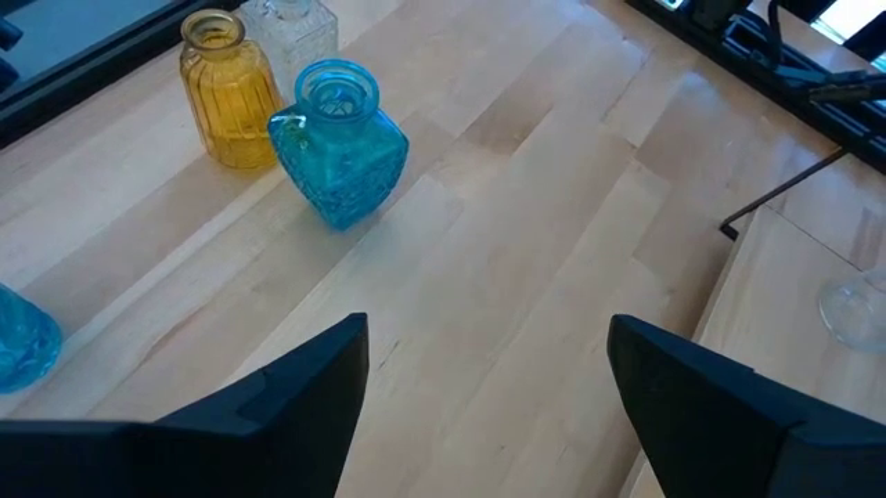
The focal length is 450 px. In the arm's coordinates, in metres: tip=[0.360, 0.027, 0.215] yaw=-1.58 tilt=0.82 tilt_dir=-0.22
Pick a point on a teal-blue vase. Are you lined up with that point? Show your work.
Teal-blue vase: at (339, 143)
Spot straight below the gripper: (391, 418)
Gap right in the image ~ -0.050 m
Gap up in the image ~ 0.145 m
Image right, in the arm's axes = (cos(yaw), sin(yaw)) = (cos(-1.58), sin(-1.58)) = (-0.009, -1.000)
Image up, in the arm's axes = (-sin(yaw), cos(yaw)) = (1.000, -0.009)
Move = gap right * image right + gap up * image up = -0.050 * (-0.009, -1.000) + 0.145 * (1.000, -0.009) = (0.145, 0.049) m
New position = tip + move = (0.360, 0.027) + (0.145, 0.049) = (0.505, 0.076) m
Distance to move = sqrt(0.145**2 + 0.049**2) = 0.153 m
Lined up (within 0.02 m)? 0.153 >= 0.02, so no
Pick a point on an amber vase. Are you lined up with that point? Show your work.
Amber vase: at (236, 98)
Spot straight below the gripper: (391, 418)
Gap right in the image ~ -0.123 m
Gap up in the image ~ 0.192 m
Image right, in the arm's axes = (cos(yaw), sin(yaw)) = (cos(-1.58), sin(-1.58)) = (-0.009, -1.000)
Image up, in the arm's axes = (-sin(yaw), cos(yaw)) = (1.000, -0.009)
Move = gap right * image right + gap up * image up = -0.123 * (-0.009, -1.000) + 0.192 * (1.000, -0.009) = (0.193, 0.121) m
New position = tip + move = (0.360, 0.027) + (0.193, 0.121) = (0.553, 0.148) m
Distance to move = sqrt(0.193**2 + 0.121**2) = 0.228 m
Lined up (within 0.02 m)? 0.228 >= 0.02, so no
